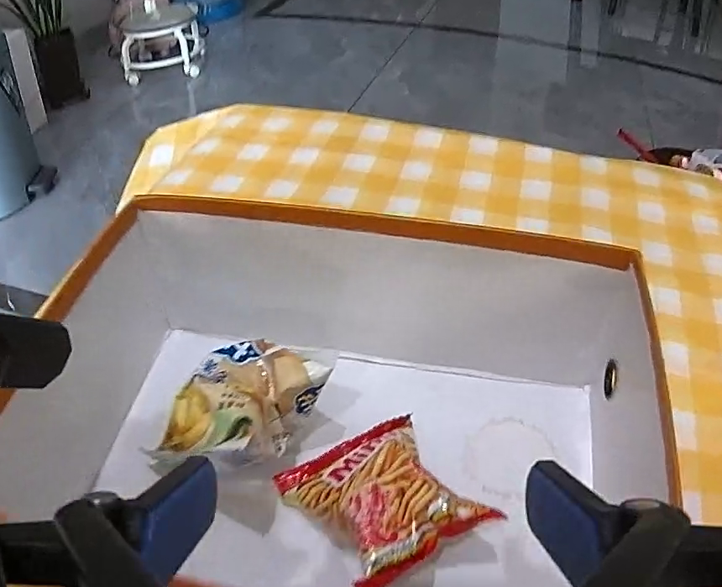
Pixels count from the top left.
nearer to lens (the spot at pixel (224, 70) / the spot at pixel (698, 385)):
the spot at pixel (698, 385)
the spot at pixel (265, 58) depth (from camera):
191.3 cm
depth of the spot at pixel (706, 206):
54.7 cm
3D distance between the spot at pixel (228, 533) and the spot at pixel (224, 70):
176.7 cm
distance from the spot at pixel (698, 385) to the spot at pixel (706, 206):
24.5 cm
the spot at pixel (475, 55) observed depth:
192.6 cm
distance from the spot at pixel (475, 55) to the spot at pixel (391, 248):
178.9 cm
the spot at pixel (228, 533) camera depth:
31.4 cm
